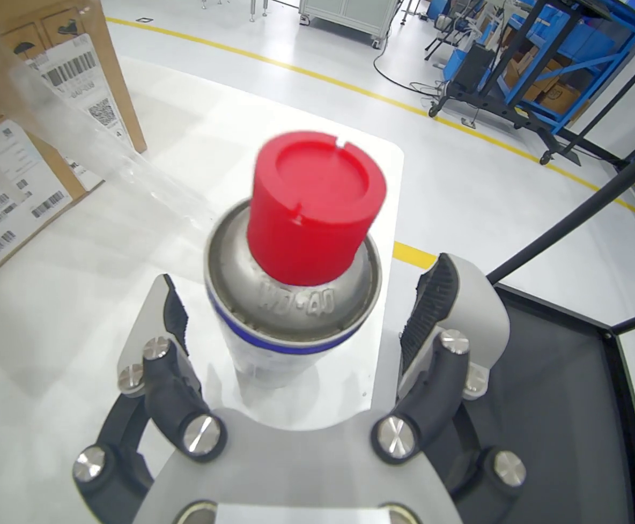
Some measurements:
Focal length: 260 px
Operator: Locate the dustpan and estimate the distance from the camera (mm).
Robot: No dustpan in view, so I can't say.
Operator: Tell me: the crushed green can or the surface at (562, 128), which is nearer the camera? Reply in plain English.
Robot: No crushed green can in view, so I can't say.
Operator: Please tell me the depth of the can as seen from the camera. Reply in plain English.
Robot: The can has a depth from the camera of 53 mm.
